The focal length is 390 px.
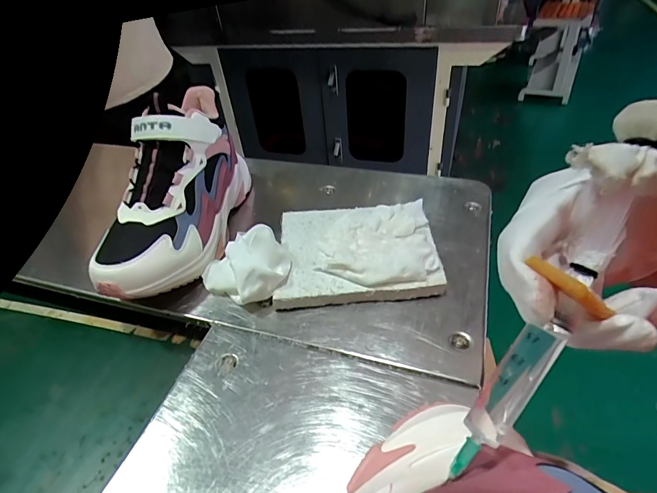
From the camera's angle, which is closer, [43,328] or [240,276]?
[240,276]

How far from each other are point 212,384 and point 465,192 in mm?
366

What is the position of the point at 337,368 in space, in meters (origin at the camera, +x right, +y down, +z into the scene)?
(0.007, 0.099, 0.317)

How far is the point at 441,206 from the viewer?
47.5 centimetres

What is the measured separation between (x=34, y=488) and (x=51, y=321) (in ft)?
0.60

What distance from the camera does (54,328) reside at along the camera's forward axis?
41.8 cm

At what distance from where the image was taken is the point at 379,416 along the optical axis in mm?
283

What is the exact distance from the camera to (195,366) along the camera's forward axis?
32.7cm

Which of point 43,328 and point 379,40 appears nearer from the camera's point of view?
point 43,328

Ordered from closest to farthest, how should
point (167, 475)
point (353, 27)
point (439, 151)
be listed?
point (167, 475)
point (353, 27)
point (439, 151)

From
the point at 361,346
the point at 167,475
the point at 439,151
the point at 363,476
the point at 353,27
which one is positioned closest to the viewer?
the point at 363,476

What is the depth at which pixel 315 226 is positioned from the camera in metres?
0.43

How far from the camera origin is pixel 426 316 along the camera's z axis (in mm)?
349

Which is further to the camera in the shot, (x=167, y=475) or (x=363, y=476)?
(x=167, y=475)

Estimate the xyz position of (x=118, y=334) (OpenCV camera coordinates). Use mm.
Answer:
(-217, 91, 403)

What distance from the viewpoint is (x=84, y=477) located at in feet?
0.99

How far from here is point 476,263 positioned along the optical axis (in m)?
0.39

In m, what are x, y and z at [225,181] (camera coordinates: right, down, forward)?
(-0.119, -0.075, 0.450)

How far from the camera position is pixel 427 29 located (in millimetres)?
1328

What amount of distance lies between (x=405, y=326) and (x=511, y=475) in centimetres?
17.7

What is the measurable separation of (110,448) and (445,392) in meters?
0.27

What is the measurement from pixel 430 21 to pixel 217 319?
1.30m

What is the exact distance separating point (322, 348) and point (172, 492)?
0.14 m
